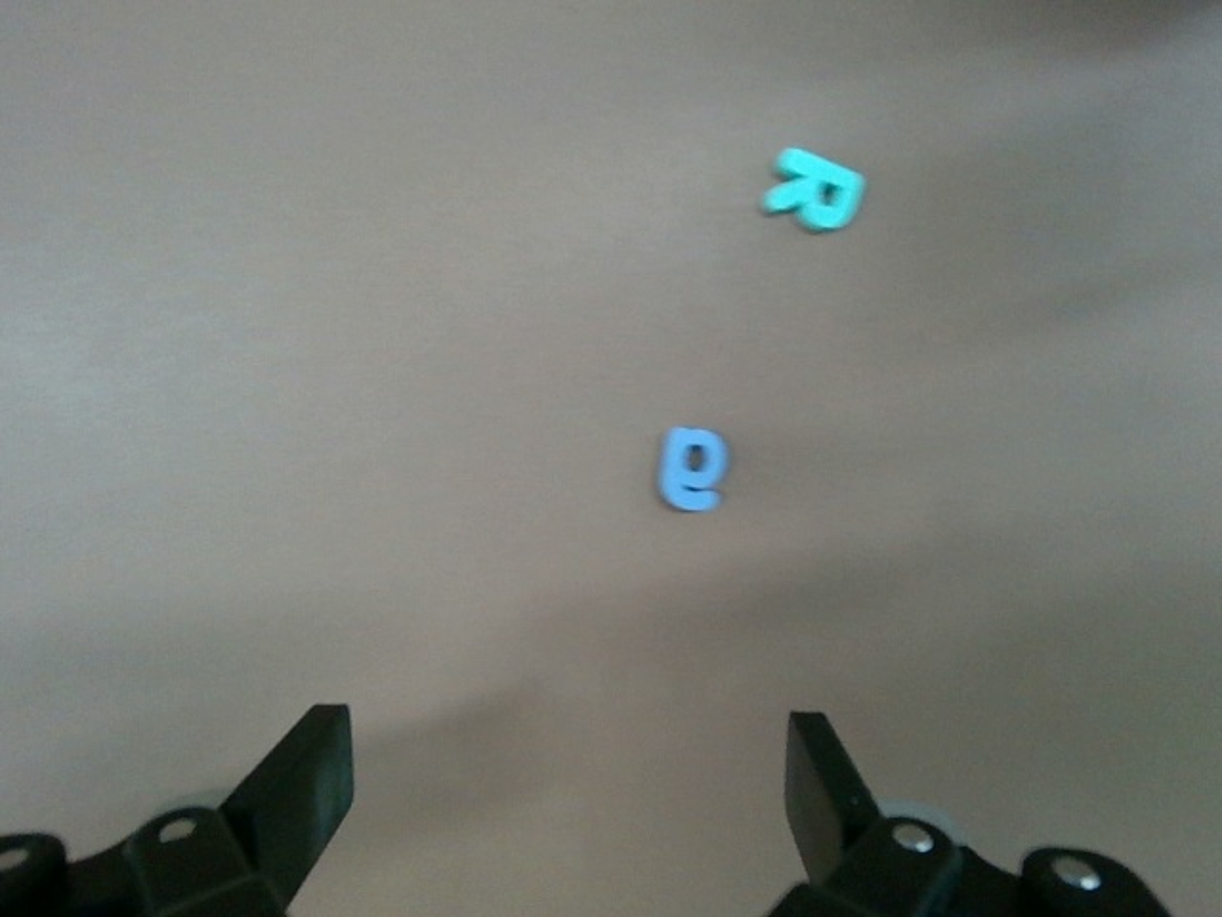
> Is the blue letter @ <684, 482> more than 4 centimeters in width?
no
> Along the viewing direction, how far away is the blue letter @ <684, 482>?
0.299 meters
